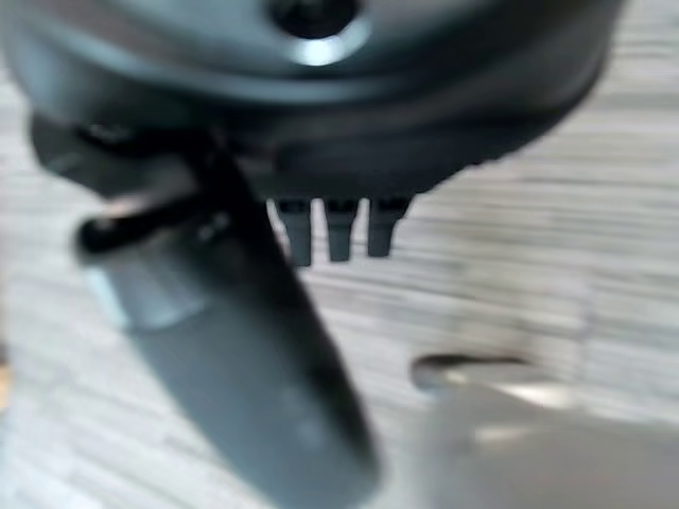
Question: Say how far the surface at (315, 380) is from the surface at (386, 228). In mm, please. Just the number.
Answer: 97

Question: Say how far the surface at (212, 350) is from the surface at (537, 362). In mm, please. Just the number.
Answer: 560

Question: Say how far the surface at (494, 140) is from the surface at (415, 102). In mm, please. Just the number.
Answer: 22

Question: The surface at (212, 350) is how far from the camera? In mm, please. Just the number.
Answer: 73

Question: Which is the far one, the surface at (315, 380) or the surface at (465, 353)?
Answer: surface at (465, 353)

